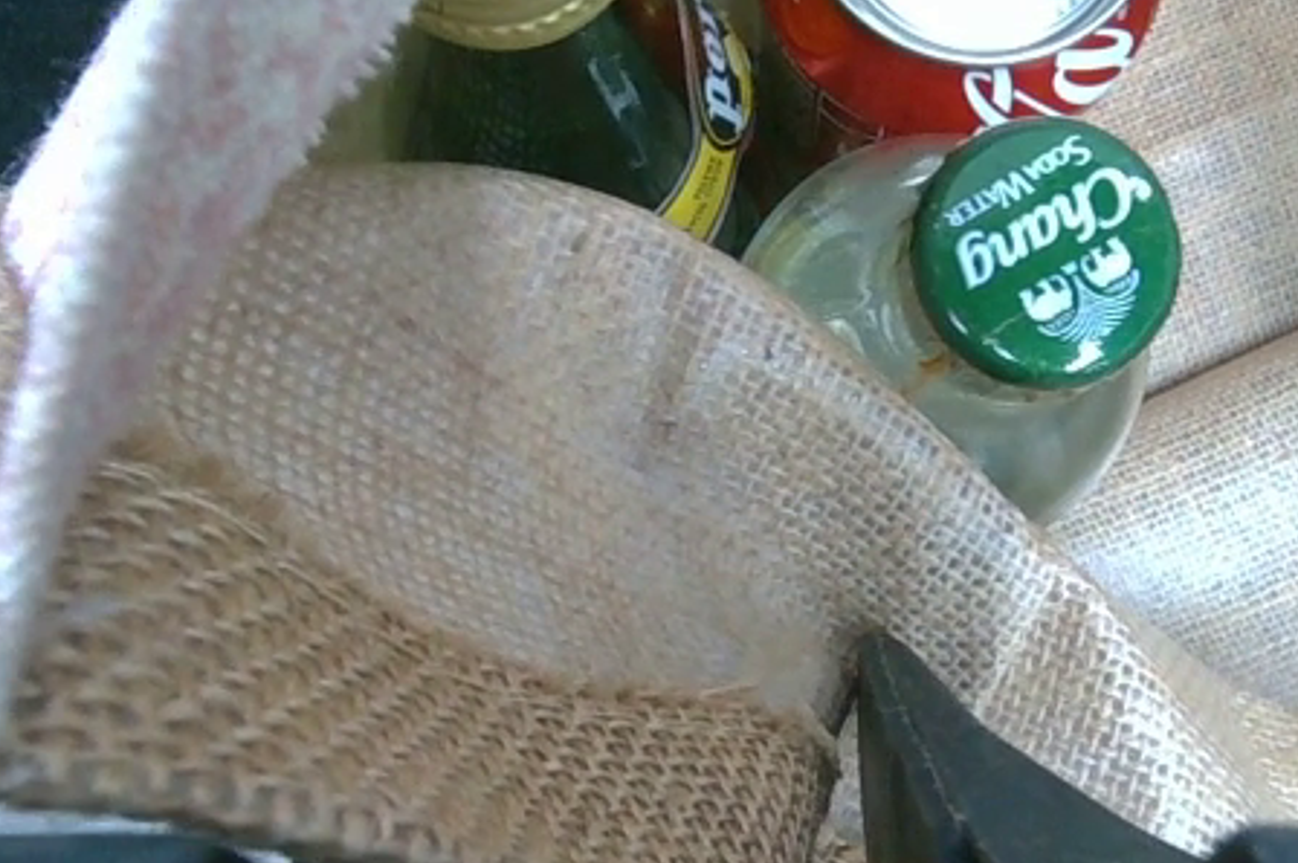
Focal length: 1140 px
[request] Which side should I shove the green Chang cap at 1044,230 from, right or left, so it slides out of the frame across the closer side edge? Format: JSON
[reply] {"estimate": "left"}
[request] If the robot turns its camera a little to the right, does the green-capped bottle at 998,267 move toward the middle of the view? Format: JSON
[reply] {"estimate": "yes"}
[request] If the green Chang cap at 1044,230 were shoved to the left across the picture, would it head toward the edge or the middle? Format: JSON
[reply] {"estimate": "the middle"}
